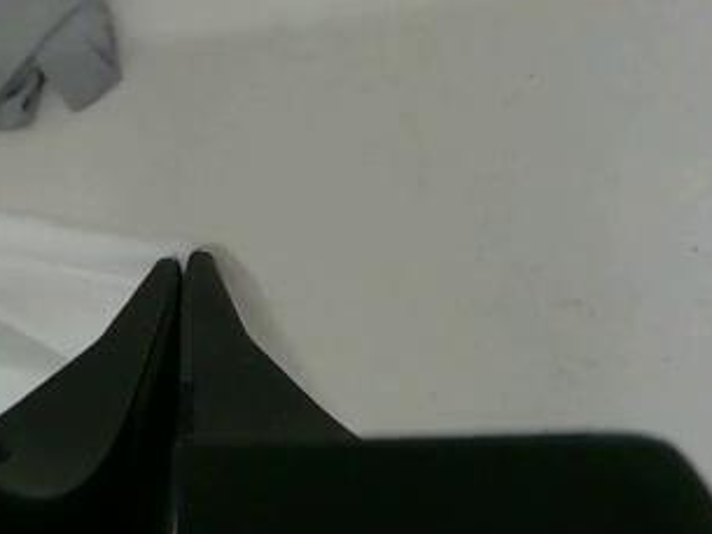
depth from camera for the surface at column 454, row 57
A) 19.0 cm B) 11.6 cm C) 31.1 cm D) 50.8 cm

D) 50.8 cm

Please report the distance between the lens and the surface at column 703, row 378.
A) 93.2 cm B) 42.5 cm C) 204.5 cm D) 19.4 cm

B) 42.5 cm

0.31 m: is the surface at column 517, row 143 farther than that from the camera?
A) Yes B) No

A) Yes

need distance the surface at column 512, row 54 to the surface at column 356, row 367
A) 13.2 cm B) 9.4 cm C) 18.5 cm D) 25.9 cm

C) 18.5 cm

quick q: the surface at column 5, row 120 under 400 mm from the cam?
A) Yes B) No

B) No

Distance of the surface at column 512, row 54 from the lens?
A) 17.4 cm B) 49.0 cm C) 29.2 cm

B) 49.0 cm

